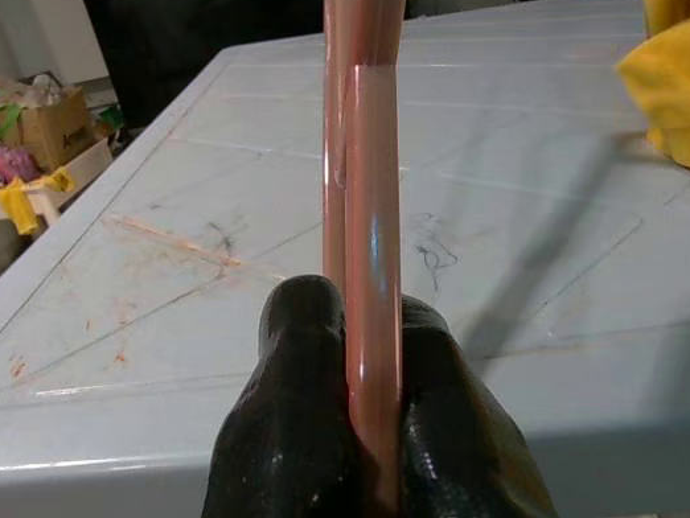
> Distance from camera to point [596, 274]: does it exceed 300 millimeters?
no
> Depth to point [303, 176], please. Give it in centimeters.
32.3 centimeters
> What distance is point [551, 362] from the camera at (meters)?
0.163 meters
